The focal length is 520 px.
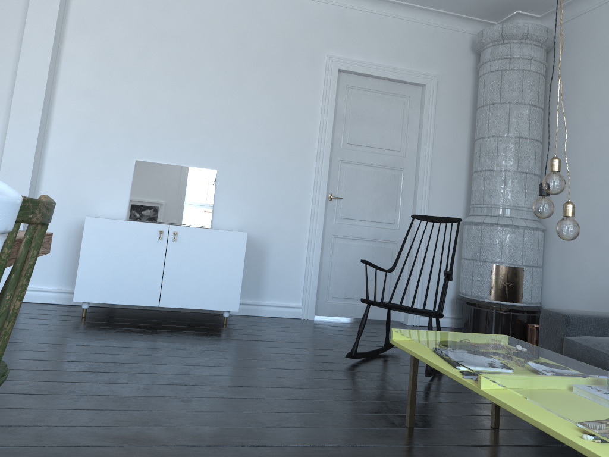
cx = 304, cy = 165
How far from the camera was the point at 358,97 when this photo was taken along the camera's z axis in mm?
5128

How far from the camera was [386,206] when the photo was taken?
5.10m

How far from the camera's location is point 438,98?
529cm

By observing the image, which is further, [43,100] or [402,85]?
[402,85]

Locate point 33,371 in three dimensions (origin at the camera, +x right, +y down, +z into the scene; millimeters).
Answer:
(-1299, 985, 2511)

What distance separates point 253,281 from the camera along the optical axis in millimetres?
4659

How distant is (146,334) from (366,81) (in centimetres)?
306

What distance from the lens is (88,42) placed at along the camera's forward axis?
4.49 metres

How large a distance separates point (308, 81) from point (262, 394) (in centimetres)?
310

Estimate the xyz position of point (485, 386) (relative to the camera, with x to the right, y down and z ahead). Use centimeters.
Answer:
(59, 71, 169)

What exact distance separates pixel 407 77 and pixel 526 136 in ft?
4.07

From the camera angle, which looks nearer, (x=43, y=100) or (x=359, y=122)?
(x=43, y=100)

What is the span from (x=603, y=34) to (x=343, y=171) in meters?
2.54

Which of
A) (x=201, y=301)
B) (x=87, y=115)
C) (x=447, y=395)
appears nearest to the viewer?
(x=447, y=395)

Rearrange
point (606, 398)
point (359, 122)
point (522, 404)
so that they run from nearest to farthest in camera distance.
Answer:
point (522, 404) → point (359, 122) → point (606, 398)

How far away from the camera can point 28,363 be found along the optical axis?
2629mm

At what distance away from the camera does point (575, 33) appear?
4805mm

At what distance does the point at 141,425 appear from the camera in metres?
2.00

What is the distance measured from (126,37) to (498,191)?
3.58 m

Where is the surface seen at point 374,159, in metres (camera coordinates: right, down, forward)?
(0.69, -0.06, 5.11)

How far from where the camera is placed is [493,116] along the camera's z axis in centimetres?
487

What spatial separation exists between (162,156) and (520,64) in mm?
3350

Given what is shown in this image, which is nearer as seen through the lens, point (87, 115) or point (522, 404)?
point (522, 404)
